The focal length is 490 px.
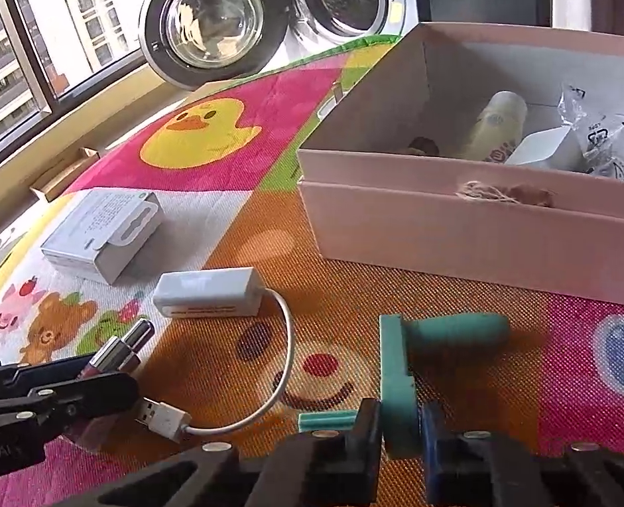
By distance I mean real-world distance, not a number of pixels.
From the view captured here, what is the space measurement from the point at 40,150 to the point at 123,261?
6.220ft

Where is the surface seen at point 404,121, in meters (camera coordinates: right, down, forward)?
(0.062, -0.093, 0.334)

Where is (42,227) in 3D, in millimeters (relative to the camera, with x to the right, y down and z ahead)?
(-246, -28, 401)

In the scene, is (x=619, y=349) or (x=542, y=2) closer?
(x=619, y=349)

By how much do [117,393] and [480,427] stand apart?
16.4 centimetres

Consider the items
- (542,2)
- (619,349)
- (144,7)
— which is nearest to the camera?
(619,349)

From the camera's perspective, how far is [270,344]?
241mm

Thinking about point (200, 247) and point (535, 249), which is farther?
point (200, 247)

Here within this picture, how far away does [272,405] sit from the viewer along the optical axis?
0.215 meters

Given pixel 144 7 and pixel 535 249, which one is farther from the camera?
pixel 144 7

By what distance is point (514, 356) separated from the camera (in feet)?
0.655

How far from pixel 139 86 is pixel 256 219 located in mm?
2056

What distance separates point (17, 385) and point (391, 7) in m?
1.380

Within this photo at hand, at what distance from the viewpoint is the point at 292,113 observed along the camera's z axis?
1.421 feet

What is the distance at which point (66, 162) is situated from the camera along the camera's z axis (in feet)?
6.305

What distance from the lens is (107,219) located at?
324 millimetres

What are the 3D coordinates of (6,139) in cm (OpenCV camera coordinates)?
(-135.0, -50.8, 182.1)

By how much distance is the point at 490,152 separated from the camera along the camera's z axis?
279 millimetres

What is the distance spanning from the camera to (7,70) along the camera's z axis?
182.5 centimetres

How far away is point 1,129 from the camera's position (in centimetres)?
188.5

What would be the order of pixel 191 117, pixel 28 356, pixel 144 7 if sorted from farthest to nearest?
1. pixel 144 7
2. pixel 191 117
3. pixel 28 356

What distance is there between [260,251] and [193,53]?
149.9cm

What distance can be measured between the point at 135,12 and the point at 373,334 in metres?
2.406
